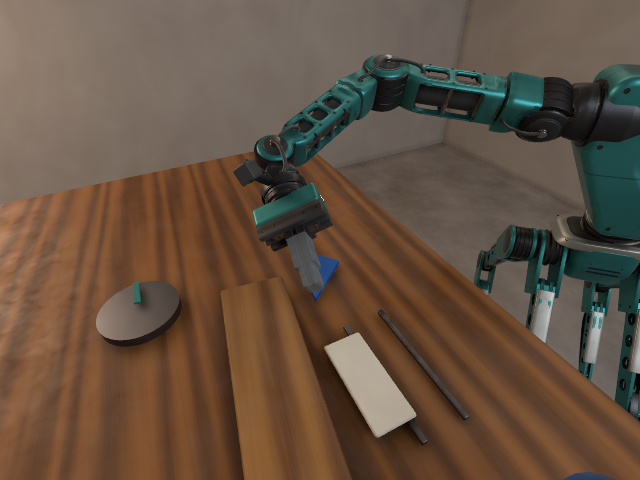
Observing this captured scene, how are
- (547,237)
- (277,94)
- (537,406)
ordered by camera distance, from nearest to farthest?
(537,406) < (547,237) < (277,94)

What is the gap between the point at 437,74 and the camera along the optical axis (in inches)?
103.88

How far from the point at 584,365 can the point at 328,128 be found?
44.80 inches

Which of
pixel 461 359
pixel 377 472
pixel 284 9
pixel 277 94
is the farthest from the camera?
pixel 277 94

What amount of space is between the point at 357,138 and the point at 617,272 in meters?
2.077

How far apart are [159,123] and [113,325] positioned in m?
1.784

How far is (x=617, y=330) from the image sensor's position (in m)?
1.427

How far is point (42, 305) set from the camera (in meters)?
0.570

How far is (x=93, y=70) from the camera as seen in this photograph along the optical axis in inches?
68.19

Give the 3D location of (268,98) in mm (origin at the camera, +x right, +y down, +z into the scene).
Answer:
(-323, -887, 2182)

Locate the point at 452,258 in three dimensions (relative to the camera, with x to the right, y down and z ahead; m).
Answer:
(0.691, 0.096, 1.814)

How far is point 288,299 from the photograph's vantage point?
0.524 m

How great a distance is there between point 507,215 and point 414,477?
2076mm

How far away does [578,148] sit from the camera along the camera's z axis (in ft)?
2.148

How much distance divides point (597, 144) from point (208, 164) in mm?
887

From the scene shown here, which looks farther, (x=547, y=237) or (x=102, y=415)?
(x=547, y=237)

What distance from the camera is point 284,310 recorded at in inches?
19.94

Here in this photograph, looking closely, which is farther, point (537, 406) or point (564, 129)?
point (564, 129)

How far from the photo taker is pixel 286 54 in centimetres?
208.8

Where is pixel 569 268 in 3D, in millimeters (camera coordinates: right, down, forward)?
(593, 68, 826)

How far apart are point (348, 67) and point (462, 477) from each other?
238.7 cm

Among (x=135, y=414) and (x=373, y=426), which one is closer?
(x=373, y=426)

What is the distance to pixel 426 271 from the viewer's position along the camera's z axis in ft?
1.990
